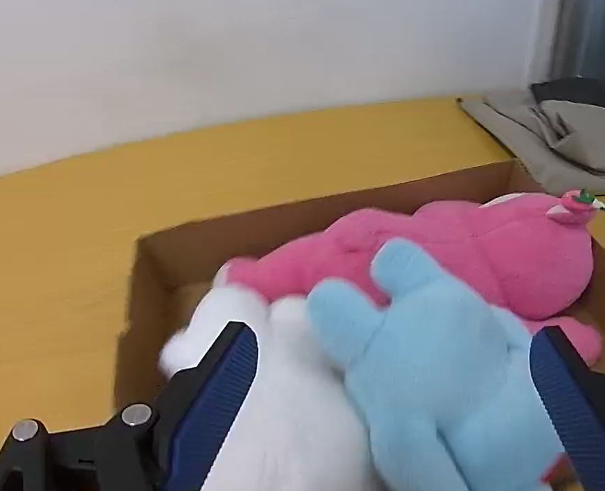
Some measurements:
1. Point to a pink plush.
(459, 252)
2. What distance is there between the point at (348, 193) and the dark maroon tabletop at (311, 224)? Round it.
There isn't a dark maroon tabletop in this view.
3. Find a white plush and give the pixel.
(280, 453)
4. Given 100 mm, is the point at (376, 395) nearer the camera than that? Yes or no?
No.
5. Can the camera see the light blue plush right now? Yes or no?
Yes.
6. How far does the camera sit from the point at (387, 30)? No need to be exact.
It's roughly 707 mm from the lens.
